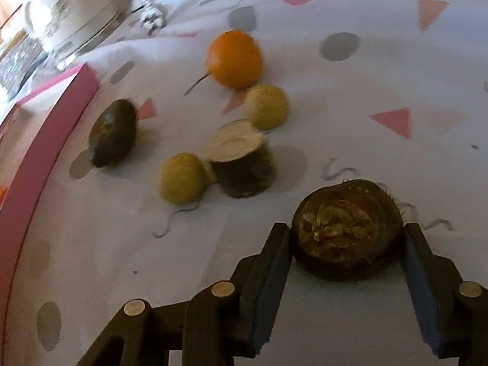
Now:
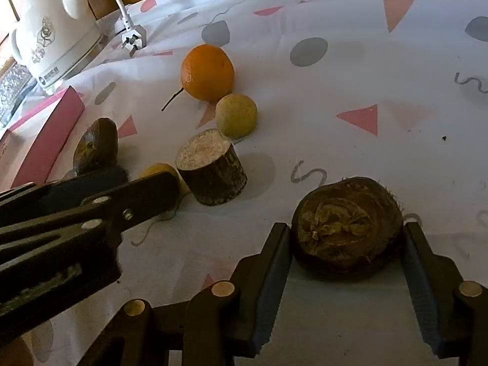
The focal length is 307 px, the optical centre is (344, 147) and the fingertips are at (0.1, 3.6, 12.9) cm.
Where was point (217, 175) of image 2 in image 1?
[248, 168]
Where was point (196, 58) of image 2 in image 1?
[224, 44]
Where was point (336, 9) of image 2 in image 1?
[369, 6]
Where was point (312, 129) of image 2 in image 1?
[345, 127]
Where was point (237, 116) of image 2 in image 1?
[269, 108]
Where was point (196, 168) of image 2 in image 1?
[229, 160]
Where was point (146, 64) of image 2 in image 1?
[166, 45]
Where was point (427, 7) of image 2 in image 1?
[460, 12]
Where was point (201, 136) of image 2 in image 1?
[231, 126]
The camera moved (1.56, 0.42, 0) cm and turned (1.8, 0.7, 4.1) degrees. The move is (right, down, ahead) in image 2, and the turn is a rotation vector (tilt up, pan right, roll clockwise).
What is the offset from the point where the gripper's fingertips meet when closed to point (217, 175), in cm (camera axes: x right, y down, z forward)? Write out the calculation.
Same point in image 1: (248, 168)
Lens distortion: too large to triangulate
Depth ≈ 13.7 cm
Right of the camera ≈ -6.1 cm
Down from the camera ≈ 1.3 cm
Offset = (right, down, depth) − fingertips = (-6.1, 1.3, 13.7) − (0.1, 3.6, 12.9) = (-6.2, -2.3, 0.8) cm
Between the fingers? no
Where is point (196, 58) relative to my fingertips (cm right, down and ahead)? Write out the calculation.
Same point in image 1: (224, 44)
Lens distortion: too large to triangulate
Depth ≈ 18.5 cm
Right of the camera ≈ -10.1 cm
Down from the camera ≈ -6.1 cm
Offset = (right, down, depth) − fingertips = (-10.1, -6.1, 18.5) − (0.1, 3.6, 12.9) = (-10.2, -9.7, 5.6) cm
Between the fingers? no
